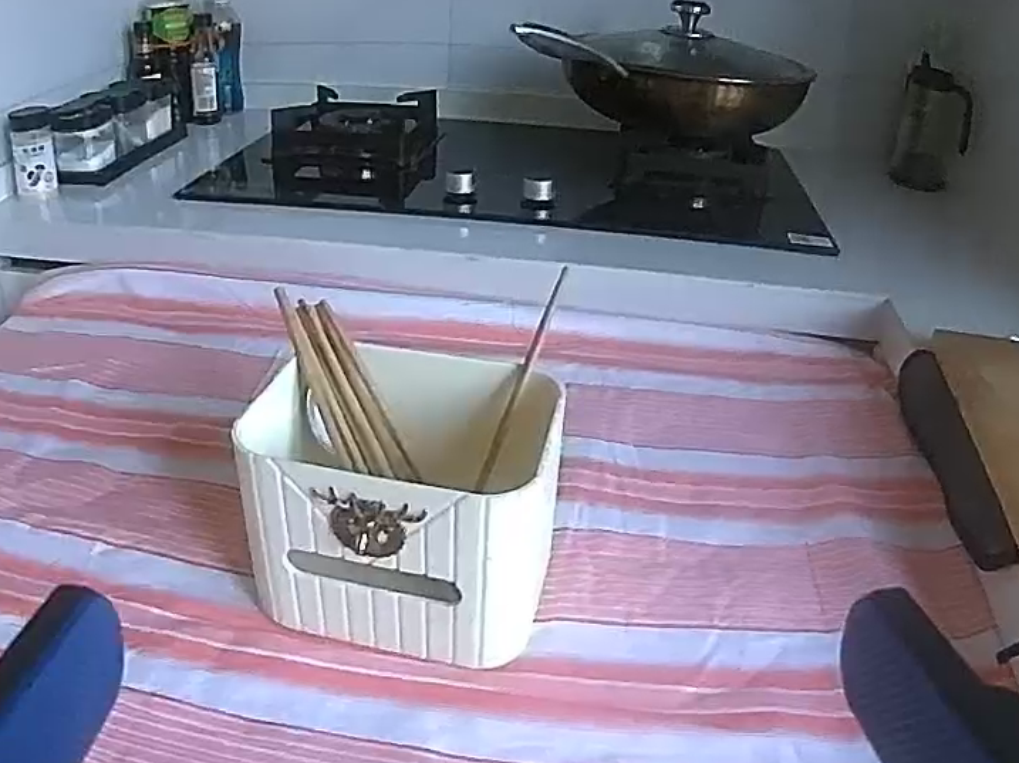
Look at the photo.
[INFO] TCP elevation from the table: 28.8 cm
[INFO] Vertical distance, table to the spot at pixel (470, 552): 8.6 cm
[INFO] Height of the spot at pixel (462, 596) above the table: 5.5 cm
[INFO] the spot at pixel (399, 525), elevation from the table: 9.8 cm
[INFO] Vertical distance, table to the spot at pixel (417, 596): 4.8 cm
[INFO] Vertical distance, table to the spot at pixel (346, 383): 10.9 cm
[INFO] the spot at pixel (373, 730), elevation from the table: 0.0 cm
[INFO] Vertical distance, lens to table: 38.0 cm
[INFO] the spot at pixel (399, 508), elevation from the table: 10.8 cm
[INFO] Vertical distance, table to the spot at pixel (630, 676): 0.0 cm
